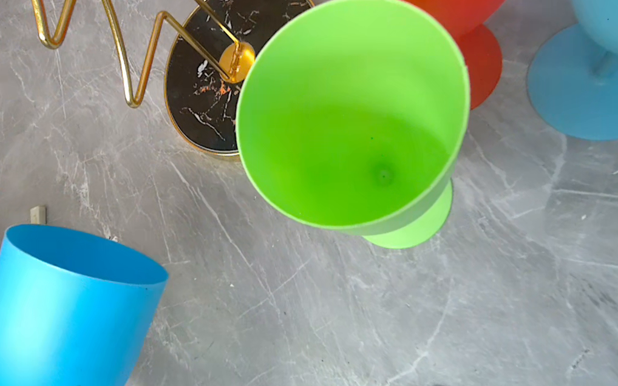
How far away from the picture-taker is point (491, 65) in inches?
11.73

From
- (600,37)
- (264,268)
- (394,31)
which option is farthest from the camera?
(264,268)

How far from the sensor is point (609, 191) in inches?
10.55

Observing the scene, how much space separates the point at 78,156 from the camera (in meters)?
0.415

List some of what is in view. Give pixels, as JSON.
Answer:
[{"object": "green glass", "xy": [349, 119]}, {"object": "blue wine glass", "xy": [59, 328]}, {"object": "gold wire wine glass rack", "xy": [197, 87]}]

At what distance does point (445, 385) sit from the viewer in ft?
0.907

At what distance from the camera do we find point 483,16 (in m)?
0.196

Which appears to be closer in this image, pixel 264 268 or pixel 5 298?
pixel 5 298

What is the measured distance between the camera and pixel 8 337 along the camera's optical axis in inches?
6.65

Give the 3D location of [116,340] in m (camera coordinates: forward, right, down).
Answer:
(0.186, -0.092, 0.065)

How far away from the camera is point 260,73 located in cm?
16.6

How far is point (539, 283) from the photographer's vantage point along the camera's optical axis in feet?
0.888

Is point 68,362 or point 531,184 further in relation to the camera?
point 531,184

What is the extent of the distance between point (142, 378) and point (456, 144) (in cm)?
32.9

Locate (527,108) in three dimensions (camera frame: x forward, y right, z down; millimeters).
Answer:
(289, 141, -52)

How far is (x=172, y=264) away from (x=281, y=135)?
21.9 centimetres

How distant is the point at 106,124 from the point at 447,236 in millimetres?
343

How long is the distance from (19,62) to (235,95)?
1.138 feet
